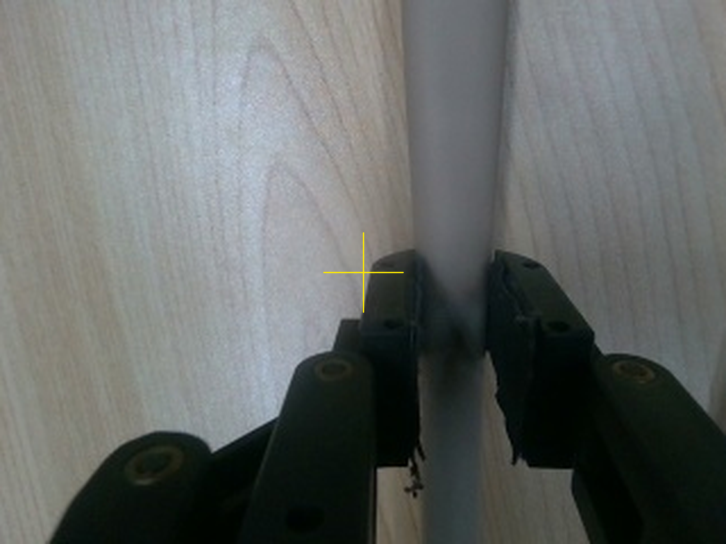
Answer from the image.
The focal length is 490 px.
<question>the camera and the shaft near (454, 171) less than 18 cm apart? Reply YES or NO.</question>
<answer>YES</answer>
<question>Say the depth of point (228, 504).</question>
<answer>6.3 cm</answer>
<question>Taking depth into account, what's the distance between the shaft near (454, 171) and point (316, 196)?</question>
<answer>4.2 cm</answer>
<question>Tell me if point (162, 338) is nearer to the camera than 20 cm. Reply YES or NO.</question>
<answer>YES</answer>
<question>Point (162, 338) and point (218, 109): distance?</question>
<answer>5.8 cm</answer>
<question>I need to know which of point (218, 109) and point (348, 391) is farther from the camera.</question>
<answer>Point (218, 109)</answer>
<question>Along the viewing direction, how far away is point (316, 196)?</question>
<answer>12.0 cm</answer>
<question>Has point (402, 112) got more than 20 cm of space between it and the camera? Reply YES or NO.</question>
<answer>NO</answer>
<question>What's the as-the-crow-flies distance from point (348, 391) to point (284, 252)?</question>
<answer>6.0 cm</answer>
